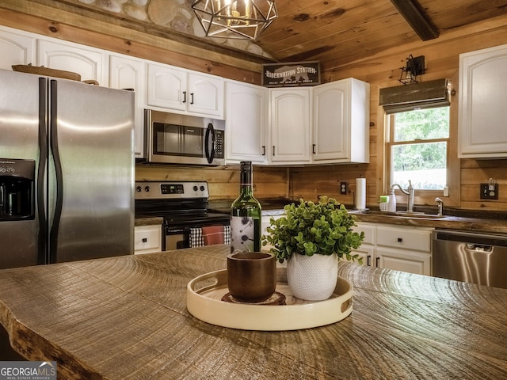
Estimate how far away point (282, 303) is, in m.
0.800
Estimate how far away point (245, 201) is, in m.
1.112
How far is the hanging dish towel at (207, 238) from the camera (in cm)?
302.3
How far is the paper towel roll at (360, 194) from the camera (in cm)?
378.1
